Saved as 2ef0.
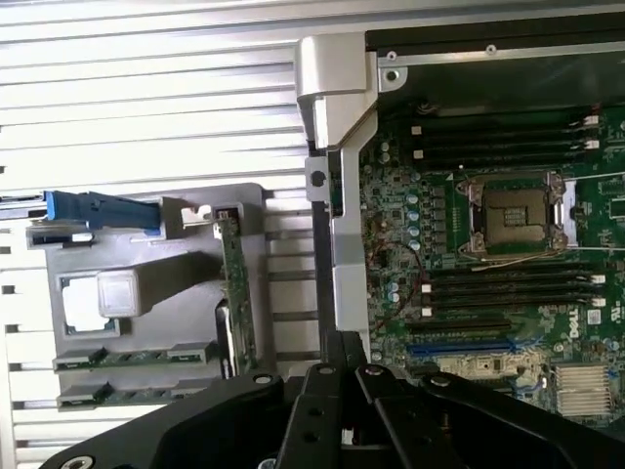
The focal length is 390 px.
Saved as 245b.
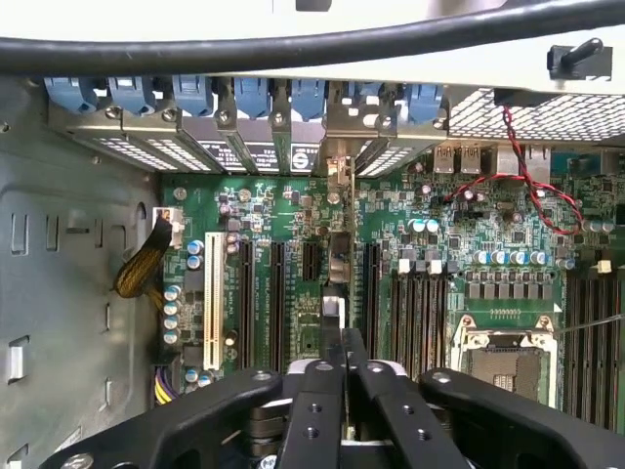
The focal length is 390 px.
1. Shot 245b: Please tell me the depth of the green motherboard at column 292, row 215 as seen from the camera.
25.5cm.
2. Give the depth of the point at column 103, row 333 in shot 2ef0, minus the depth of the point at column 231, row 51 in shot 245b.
26.8cm.
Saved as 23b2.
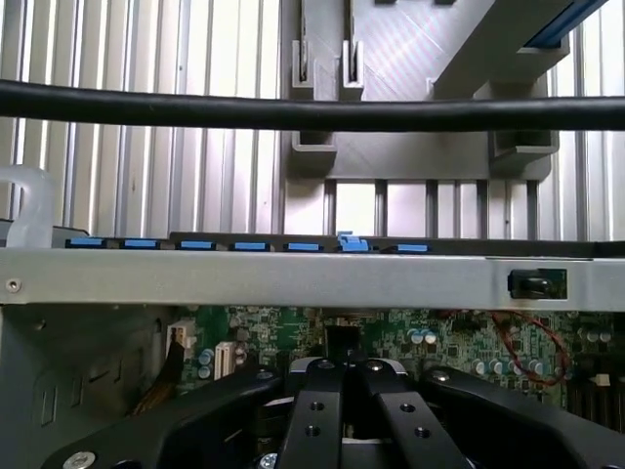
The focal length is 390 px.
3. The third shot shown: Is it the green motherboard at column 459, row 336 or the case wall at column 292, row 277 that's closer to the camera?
The case wall.
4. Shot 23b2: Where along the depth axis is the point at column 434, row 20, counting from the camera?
30.1cm.
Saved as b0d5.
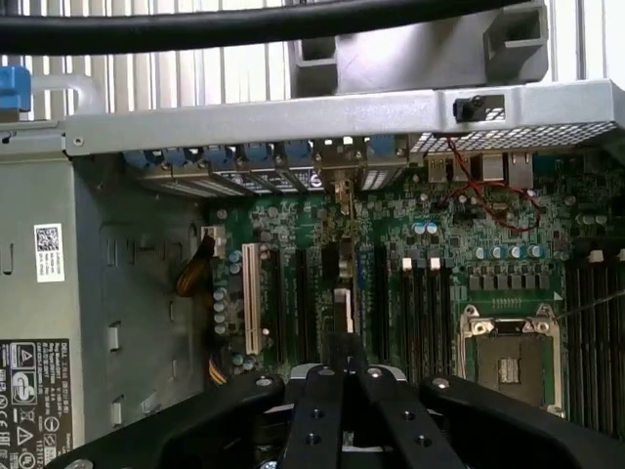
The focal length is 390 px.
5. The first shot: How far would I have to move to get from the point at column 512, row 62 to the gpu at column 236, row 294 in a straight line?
24.1cm.
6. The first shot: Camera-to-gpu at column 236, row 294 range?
30.8cm.
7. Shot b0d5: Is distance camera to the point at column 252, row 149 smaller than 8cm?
No.
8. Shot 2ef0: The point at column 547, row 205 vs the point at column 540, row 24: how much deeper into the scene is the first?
14.5cm.
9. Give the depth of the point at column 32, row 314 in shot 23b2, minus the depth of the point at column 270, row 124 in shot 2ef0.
-23.5cm.
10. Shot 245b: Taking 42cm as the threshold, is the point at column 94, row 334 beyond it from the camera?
No.
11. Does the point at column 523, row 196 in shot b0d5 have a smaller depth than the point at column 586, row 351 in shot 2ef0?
Yes.
